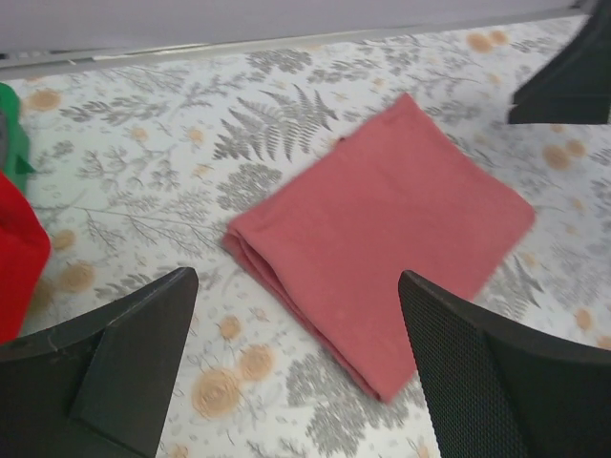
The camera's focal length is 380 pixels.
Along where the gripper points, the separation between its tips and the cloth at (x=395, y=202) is 20.3 centimetres.
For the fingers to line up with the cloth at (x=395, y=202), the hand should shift 10.6 centimetres right.
